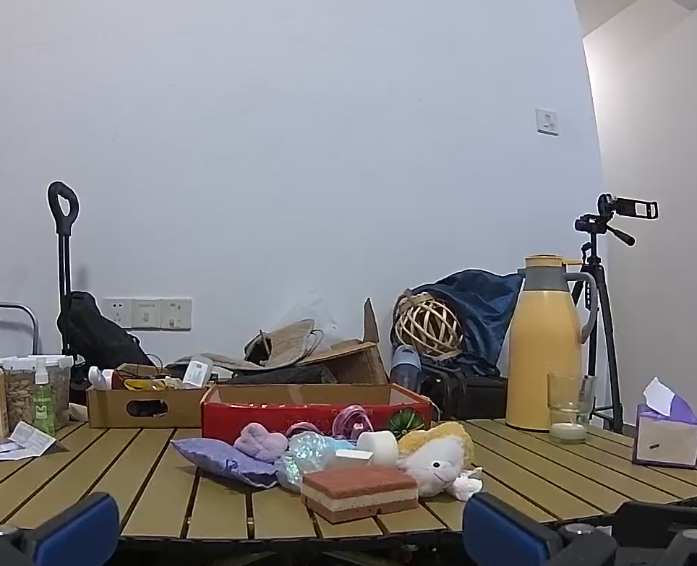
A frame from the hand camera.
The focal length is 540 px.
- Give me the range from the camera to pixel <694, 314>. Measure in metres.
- 2.180 metres
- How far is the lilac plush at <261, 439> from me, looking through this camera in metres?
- 0.596 metres
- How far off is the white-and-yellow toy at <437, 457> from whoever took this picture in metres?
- 0.530 metres
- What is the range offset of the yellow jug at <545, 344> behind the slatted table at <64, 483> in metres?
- 0.364 metres
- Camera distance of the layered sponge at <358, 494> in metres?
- 0.470 metres
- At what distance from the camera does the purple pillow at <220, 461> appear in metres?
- 0.546 metres
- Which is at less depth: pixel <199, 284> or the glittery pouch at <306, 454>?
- The glittery pouch at <306, 454>
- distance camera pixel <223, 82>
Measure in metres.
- 1.515 metres
